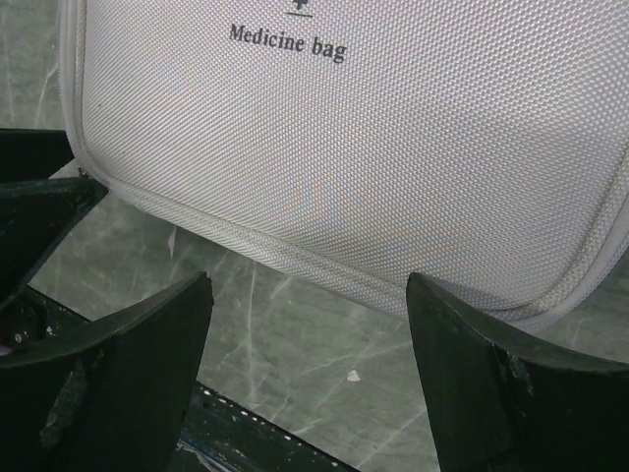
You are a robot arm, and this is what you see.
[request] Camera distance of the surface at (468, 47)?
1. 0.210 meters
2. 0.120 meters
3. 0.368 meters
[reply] 2.
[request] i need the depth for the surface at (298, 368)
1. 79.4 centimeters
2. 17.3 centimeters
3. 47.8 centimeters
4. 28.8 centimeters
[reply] 4.
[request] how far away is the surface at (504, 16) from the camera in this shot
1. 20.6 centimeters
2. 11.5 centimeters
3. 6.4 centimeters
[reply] 2.
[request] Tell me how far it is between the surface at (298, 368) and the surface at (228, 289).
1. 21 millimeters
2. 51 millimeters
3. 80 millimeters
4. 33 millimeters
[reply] 3.
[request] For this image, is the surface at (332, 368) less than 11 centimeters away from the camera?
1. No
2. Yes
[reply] 1.
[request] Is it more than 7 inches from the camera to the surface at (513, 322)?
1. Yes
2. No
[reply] 2.
